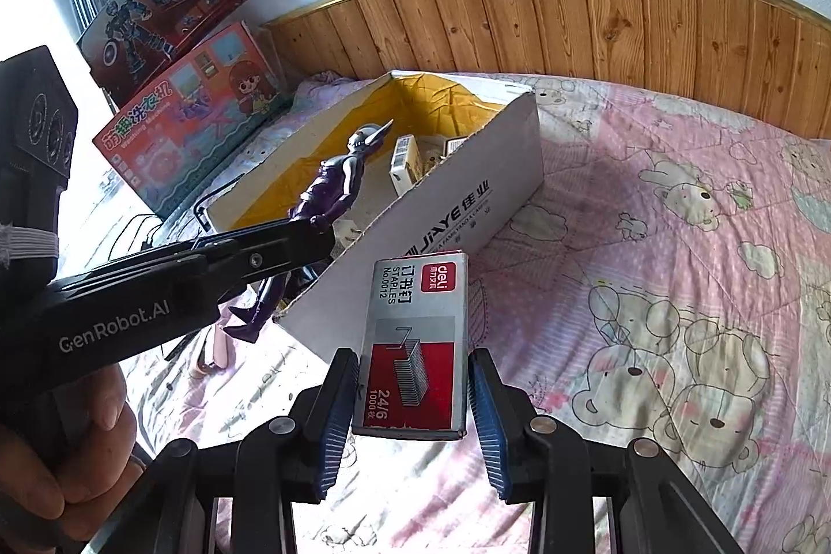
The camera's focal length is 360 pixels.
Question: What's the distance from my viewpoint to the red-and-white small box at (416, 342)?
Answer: 11.9 cm

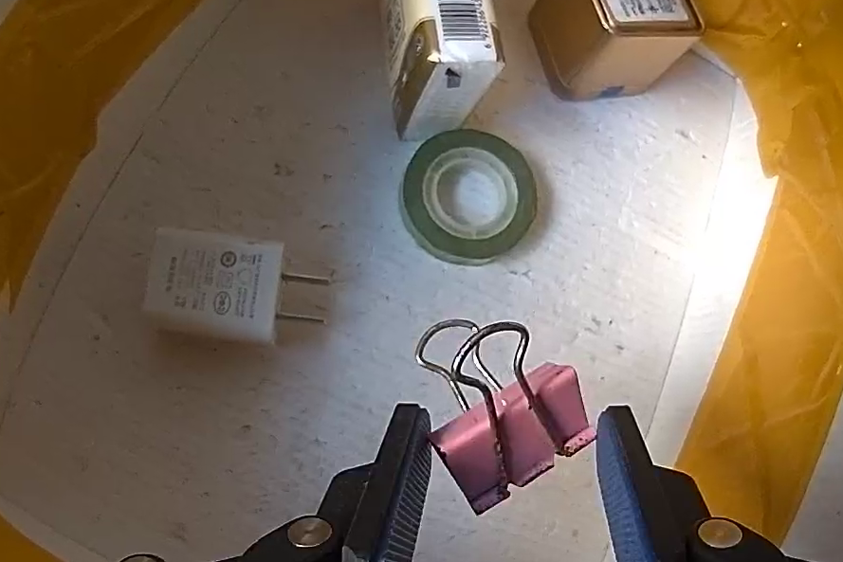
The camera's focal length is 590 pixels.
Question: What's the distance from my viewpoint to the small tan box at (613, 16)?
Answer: 18.7 cm

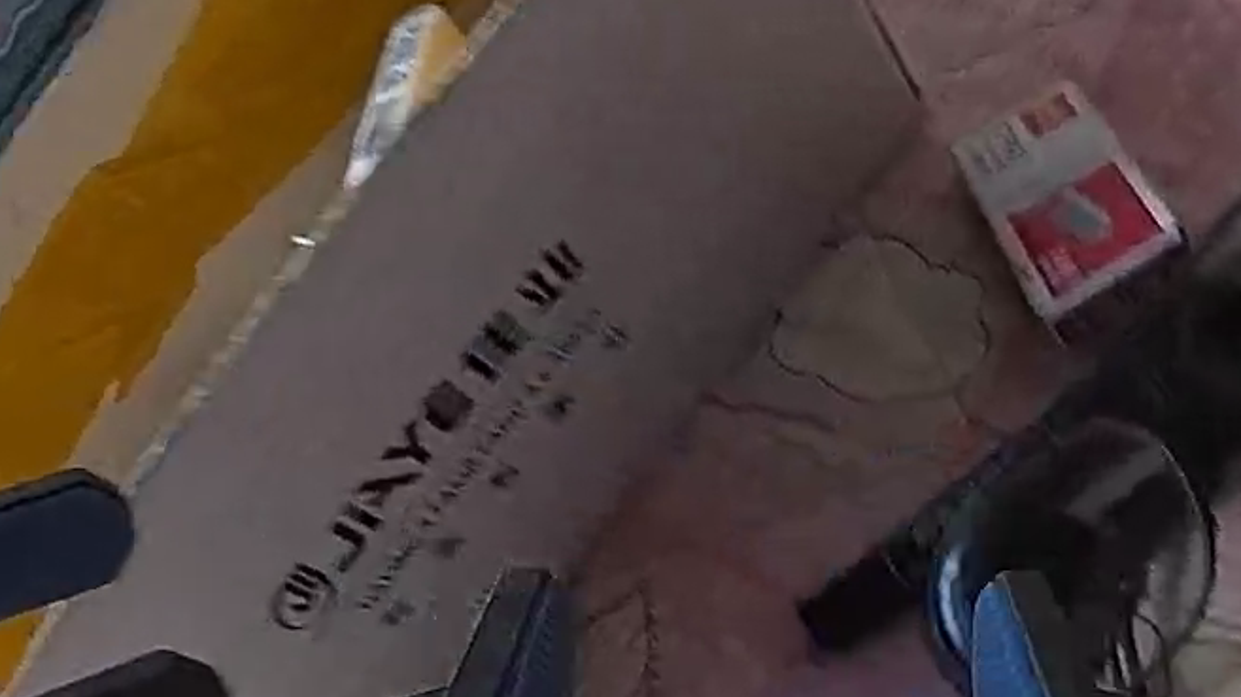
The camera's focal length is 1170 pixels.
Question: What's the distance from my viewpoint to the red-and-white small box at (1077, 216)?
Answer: 25.8 cm

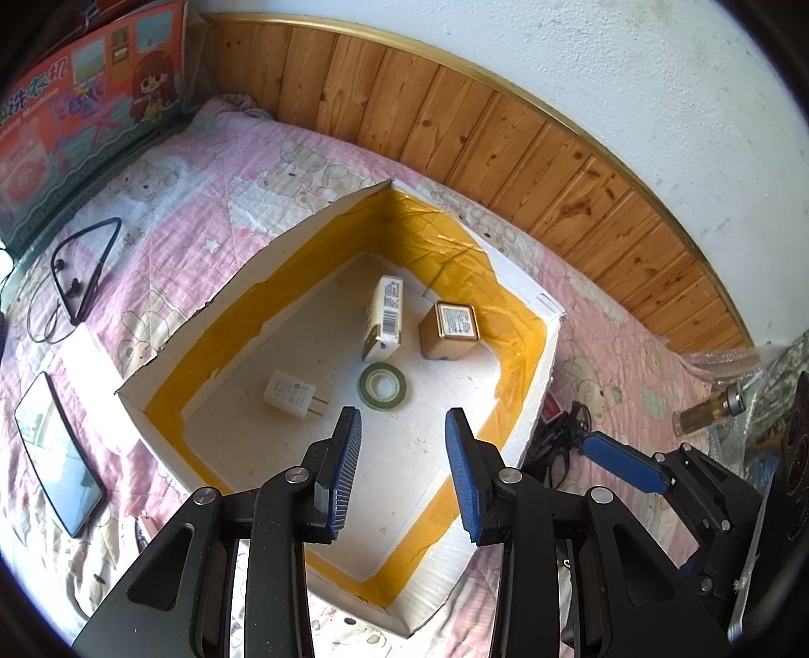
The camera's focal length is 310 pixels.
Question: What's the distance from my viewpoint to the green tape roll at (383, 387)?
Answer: 30.6 cm

